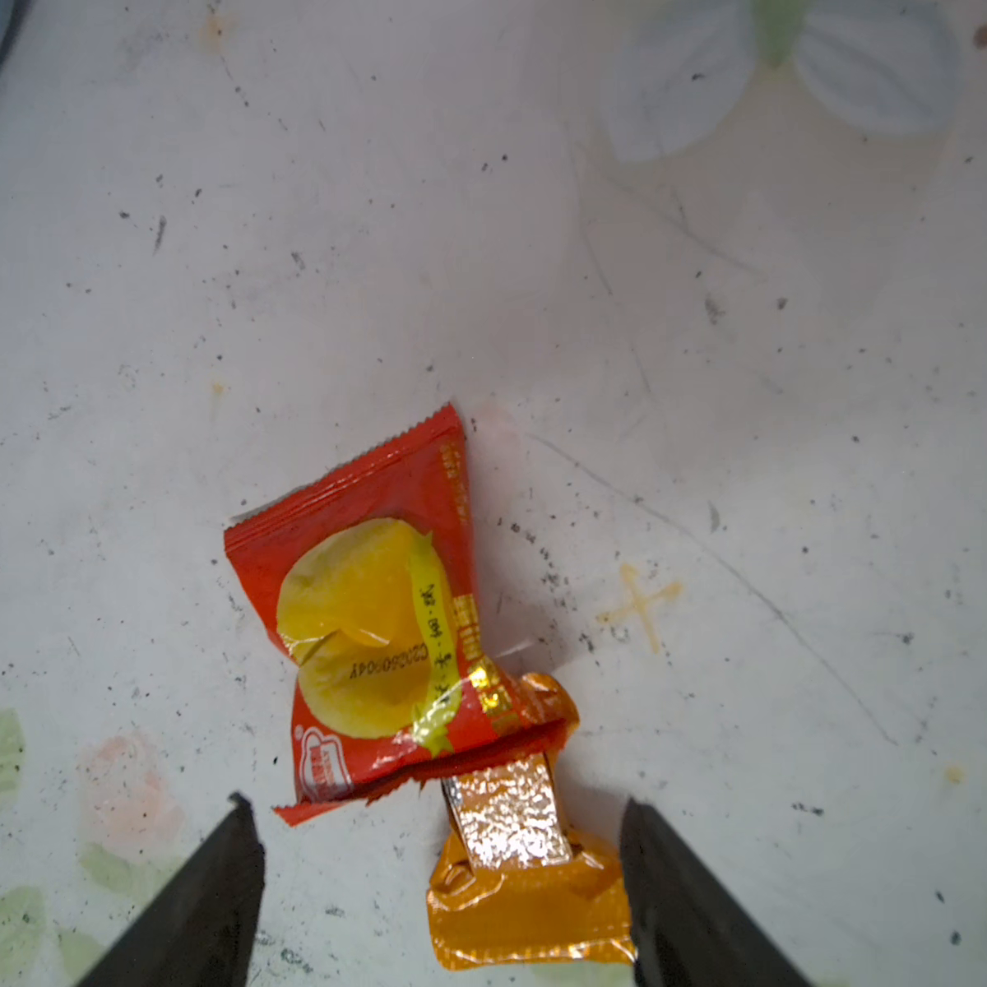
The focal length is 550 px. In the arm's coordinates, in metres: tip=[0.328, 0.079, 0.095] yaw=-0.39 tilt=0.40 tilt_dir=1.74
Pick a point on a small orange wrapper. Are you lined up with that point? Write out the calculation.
Small orange wrapper: at (520, 905)
Spot straight below the gripper: (475, 706)
Gap right in the image ≈ 0.011 m
Gap up in the image ≈ -0.069 m
Image right, in the arm's axes = (cos(yaw), sin(yaw)) = (cos(-0.39), sin(-0.39)) = (0.925, -0.380)
Image up, in the arm's axes = (-sin(yaw), cos(yaw)) = (0.380, 0.925)
Move = gap right × image right + gap up × image up = 0.011 × (0.925, -0.380) + (-0.069) × (0.380, 0.925) = (-0.016, -0.068) m
Target = tip + move = (0.328, 0.079) + (-0.016, -0.068) = (0.312, 0.011) m
Length of the move = √((-0.016)² + (-0.068)²) = 0.070 m
Lined up (within 0.02 m)? 0.070 ≥ 0.02, so no
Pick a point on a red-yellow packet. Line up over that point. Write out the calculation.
Red-yellow packet: at (376, 623)
Spot straight below the gripper: (475, 706)
Gap right in the image ≈ -0.031 m
Gap up in the image ≈ 0.014 m
Image right, in the arm's axes = (cos(yaw), sin(yaw)) = (cos(-0.39), sin(-0.39)) = (0.925, -0.380)
Image up, in the arm's axes = (-sin(yaw), cos(yaw)) = (0.380, 0.925)
Move = gap right × image right + gap up × image up = -0.031 × (0.925, -0.380) + 0.014 × (0.380, 0.925) = (-0.023, 0.025) m
Target = tip + move = (0.328, 0.079) + (-0.023, 0.025) = (0.305, 0.104) m
Length of the move = √((-0.023)² + 0.025²) = 0.034 m
Lined up before moving (within 0.02 m)? 0.034 ≥ 0.02, so no
